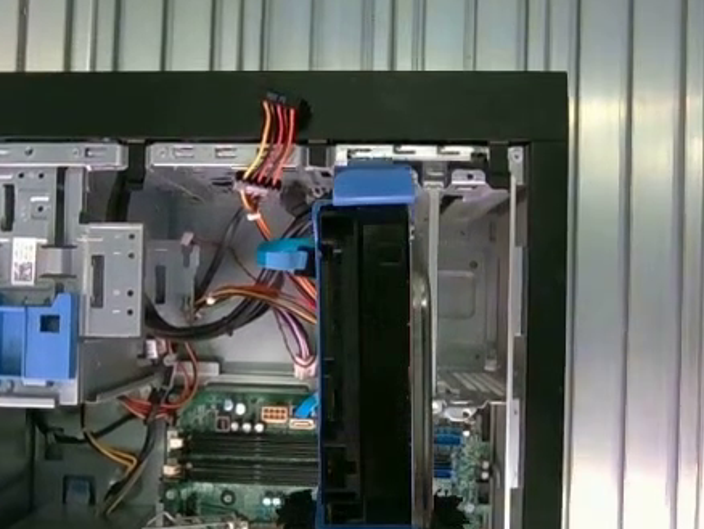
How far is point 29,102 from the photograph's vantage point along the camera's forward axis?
327 mm

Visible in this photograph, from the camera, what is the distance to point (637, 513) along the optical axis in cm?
48.0

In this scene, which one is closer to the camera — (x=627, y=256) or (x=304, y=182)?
(x=304, y=182)

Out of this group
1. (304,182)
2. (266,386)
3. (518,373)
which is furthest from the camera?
(266,386)

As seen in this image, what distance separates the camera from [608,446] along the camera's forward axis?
48.3cm

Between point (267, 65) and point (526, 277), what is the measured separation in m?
0.291

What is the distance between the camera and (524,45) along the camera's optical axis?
0.501m

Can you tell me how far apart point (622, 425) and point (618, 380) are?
0.034 m

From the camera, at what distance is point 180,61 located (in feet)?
1.657

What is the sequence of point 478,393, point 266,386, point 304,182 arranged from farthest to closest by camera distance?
point 266,386, point 304,182, point 478,393

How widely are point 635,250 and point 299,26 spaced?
1.025 feet

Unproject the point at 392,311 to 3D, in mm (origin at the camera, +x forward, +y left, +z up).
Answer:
(135, -9, -10)

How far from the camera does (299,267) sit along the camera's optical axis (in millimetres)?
289

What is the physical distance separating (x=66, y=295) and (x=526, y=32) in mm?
387

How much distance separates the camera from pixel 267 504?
461 millimetres

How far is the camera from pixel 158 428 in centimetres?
46.5

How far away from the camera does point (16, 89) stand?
327 mm

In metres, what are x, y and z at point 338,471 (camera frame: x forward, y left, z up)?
(0.133, 0.003, -0.044)

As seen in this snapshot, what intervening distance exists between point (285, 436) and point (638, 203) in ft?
1.050

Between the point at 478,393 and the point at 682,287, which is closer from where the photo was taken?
the point at 478,393

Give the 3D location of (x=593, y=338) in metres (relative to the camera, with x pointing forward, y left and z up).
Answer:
(0.487, -0.184, -0.056)

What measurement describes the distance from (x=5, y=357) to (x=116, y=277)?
73 millimetres
